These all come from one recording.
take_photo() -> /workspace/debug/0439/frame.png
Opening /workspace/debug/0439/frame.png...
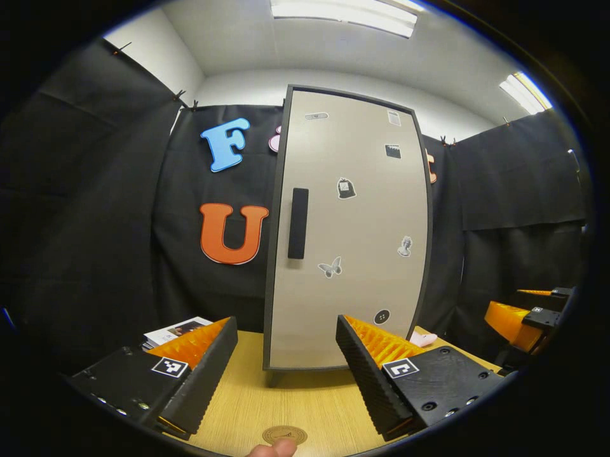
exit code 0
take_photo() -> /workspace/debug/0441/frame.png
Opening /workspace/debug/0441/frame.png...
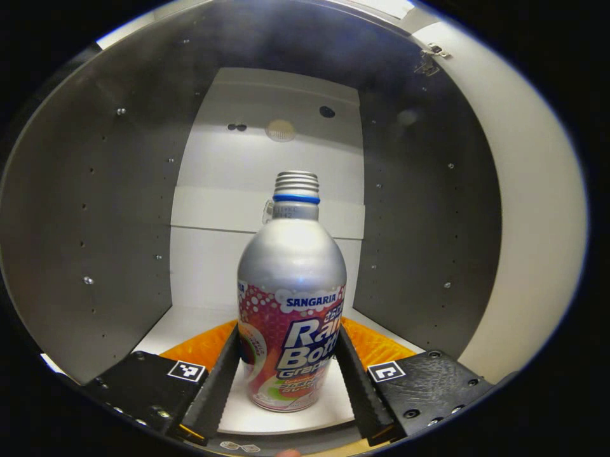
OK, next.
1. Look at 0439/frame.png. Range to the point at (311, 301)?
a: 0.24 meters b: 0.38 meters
b
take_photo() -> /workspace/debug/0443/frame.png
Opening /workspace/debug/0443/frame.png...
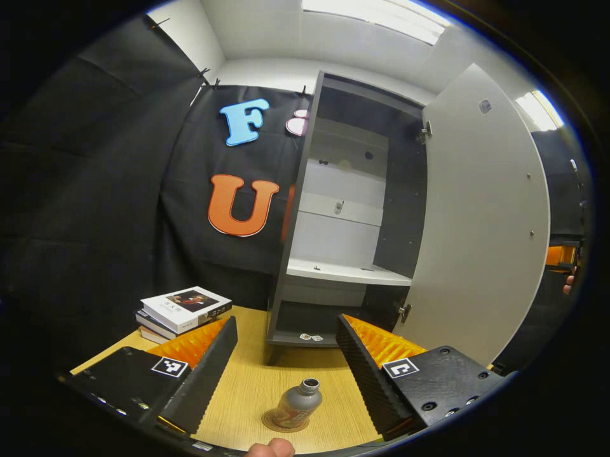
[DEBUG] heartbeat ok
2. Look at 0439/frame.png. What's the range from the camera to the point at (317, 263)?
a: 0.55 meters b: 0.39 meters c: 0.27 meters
b
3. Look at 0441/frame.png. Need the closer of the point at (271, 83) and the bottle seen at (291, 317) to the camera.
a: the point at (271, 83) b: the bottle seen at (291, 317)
b
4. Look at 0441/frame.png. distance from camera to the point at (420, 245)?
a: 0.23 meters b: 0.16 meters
a
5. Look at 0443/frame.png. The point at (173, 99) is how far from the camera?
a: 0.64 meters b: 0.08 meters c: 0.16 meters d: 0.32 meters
a
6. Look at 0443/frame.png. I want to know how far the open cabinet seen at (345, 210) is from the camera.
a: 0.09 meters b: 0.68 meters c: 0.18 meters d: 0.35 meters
b
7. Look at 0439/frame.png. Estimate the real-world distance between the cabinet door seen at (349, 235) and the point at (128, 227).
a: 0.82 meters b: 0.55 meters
a
